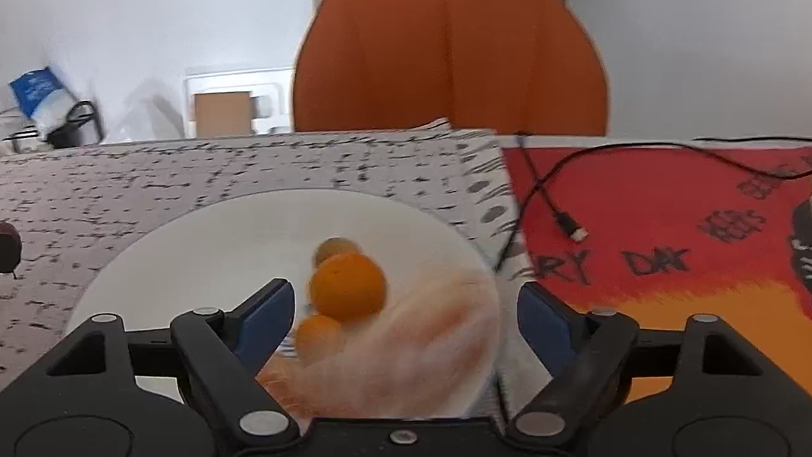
Query: Pretend the robot grabs the white plate at pixel (x=227, y=249) and brings it to the orange at pixel (x=349, y=283). Does the gripper carry it left or right in the frame?
A. left
B. right
Result: B. right
Query: Do you think the orange at pixel (x=349, y=283) is too wide for the gripper fingers if they open to 2 centimetres?
A. Yes
B. No
Result: A. Yes
